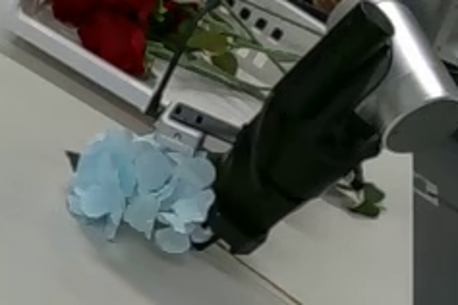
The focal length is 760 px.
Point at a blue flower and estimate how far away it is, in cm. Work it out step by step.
Pixel: (172, 195)
Edges: (76, 173), (212, 206)
Span in the image = sqrt((212 - 76)^2 + (206 - 173)^2) = 140 px
Physical span ≈ 12.7 cm
Distance = focal length * physical span / span in the image = 760 * 12.7 / 140 = 68.9 cm
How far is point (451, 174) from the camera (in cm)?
310.7
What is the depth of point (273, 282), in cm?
73.0
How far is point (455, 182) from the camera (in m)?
3.063
